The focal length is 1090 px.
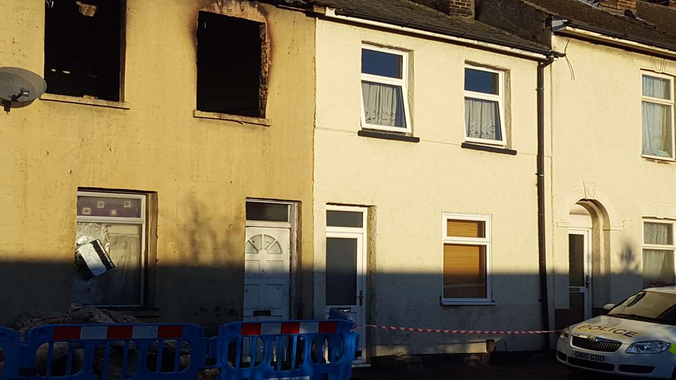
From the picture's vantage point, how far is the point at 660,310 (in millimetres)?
16252

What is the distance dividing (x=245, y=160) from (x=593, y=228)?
8512 millimetres

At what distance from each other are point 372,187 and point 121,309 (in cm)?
479

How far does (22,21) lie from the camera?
553 inches

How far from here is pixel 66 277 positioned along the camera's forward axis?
46.6 ft

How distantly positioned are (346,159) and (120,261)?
417 centimetres

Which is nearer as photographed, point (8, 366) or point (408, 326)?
point (8, 366)

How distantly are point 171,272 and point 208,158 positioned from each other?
174 centimetres

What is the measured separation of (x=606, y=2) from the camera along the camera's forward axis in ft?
79.6

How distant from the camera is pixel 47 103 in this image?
1411 cm

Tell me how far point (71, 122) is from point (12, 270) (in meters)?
2.08

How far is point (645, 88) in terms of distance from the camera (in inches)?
884

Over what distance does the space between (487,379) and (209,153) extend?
5.43m

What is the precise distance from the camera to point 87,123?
14471mm

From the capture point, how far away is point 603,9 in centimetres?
2419

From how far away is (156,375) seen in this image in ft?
37.3

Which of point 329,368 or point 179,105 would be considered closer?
point 329,368

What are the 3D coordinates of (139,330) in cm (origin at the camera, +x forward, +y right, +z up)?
(1127, -204, -145)

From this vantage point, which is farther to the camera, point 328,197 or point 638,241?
point 638,241

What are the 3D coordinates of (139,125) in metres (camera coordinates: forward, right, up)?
(14.95, -2.72, 0.89)

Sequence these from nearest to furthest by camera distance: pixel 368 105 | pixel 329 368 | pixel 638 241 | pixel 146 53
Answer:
pixel 329 368 < pixel 146 53 < pixel 368 105 < pixel 638 241

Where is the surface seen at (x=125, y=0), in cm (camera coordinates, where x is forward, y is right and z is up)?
(1503, -294, 263)

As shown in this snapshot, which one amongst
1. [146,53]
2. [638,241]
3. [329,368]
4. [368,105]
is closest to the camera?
[329,368]
